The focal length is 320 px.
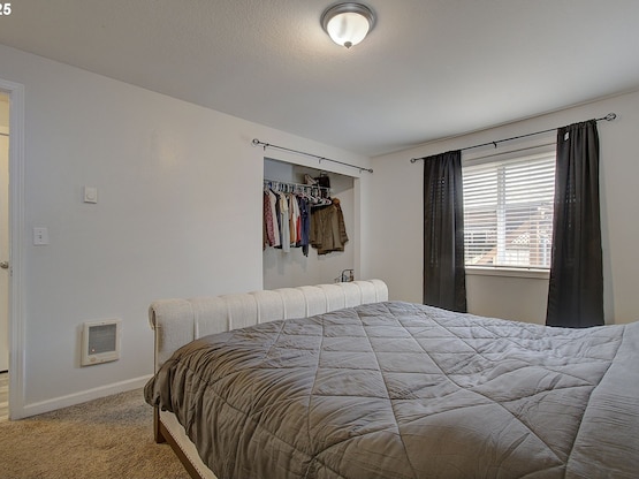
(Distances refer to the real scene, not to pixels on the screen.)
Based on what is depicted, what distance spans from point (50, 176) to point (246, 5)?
1.66m

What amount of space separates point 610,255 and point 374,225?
2.33 m

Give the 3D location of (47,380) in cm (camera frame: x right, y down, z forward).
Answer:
(-173, 90, 206)

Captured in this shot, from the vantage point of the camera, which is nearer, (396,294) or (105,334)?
(105,334)

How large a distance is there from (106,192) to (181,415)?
5.71 ft

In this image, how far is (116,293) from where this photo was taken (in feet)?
7.59

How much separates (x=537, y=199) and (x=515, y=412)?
8.82 ft

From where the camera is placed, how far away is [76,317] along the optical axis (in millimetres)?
2156

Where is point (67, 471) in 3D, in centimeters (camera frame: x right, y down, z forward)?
(-115, 106, 147)

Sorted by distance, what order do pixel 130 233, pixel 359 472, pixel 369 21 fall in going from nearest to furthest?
1. pixel 359 472
2. pixel 369 21
3. pixel 130 233

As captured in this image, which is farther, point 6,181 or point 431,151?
point 431,151

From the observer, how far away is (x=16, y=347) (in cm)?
195

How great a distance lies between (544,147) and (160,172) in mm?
3268

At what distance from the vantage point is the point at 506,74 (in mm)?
2110

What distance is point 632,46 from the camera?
1787 mm

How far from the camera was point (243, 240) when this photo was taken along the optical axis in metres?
3.01

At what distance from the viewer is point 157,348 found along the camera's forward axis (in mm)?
1454

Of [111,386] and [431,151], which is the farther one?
[431,151]

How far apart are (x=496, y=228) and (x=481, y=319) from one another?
64.7 inches

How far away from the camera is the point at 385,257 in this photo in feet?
13.1

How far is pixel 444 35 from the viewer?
1742 millimetres

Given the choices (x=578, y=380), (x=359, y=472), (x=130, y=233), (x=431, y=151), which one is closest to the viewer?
(x=359, y=472)

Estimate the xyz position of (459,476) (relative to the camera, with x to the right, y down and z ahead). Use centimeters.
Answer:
(26, 43, 57)
